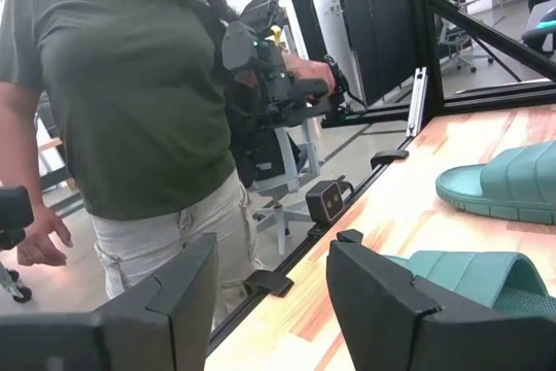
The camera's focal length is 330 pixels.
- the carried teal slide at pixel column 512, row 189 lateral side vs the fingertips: Right.
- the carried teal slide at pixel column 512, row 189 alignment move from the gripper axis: Right: 27 cm, down: 7 cm.
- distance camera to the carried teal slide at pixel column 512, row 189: 34 cm.
